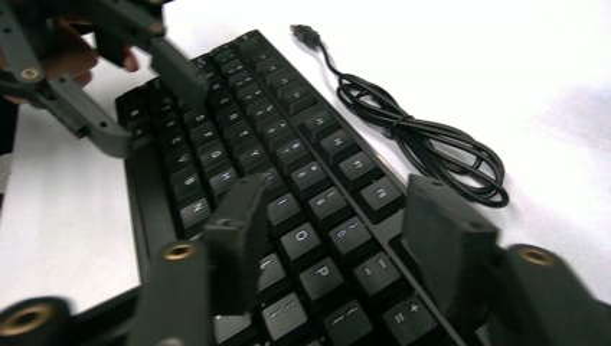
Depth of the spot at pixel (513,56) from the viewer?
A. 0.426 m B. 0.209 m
B. 0.209 m

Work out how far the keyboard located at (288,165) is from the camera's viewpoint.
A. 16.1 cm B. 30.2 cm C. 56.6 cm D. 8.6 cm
A. 16.1 cm

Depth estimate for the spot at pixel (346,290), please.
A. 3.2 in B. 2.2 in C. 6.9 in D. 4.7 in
D. 4.7 in

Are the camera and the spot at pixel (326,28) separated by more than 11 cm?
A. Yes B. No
A. Yes

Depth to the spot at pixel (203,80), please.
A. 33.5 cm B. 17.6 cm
B. 17.6 cm

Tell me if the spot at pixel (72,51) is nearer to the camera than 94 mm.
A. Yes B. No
B. No

